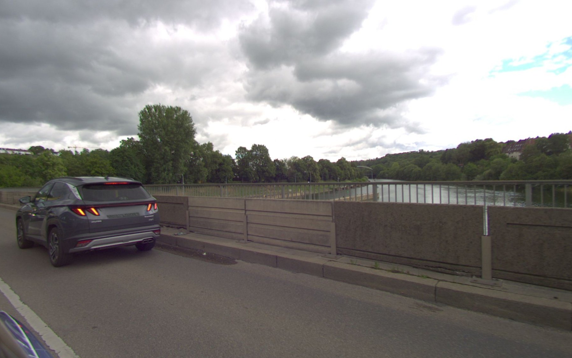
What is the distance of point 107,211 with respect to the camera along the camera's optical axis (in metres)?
4.84

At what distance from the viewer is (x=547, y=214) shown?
3532 millimetres

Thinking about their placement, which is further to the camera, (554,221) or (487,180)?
(487,180)

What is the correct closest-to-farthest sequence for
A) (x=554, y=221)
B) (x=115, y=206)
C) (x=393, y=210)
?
(x=554, y=221), (x=393, y=210), (x=115, y=206)

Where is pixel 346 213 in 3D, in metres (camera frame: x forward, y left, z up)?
(5.02, -0.95, -0.53)

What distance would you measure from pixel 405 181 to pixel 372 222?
5.32ft

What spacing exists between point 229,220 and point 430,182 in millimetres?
4052

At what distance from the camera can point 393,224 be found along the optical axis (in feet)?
15.1

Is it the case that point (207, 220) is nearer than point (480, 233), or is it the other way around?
point (480, 233)

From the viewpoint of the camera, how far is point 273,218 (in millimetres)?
6013

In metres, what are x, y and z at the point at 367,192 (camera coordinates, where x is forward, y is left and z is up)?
(6.44, -1.64, -0.26)

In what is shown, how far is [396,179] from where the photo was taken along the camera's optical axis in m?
6.27

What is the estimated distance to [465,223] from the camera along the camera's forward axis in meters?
4.01

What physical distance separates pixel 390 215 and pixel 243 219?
3083 mm

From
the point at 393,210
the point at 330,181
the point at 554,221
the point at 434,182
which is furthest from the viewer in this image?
the point at 330,181

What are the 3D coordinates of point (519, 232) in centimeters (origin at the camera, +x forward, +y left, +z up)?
(367, -264, -59)

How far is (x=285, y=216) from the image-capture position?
5.83 metres

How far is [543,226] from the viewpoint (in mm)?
3556

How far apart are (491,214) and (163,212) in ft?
16.0

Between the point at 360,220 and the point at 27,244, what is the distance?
8114 millimetres

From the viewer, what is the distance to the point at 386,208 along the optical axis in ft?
15.2

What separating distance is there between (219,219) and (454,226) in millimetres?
4709
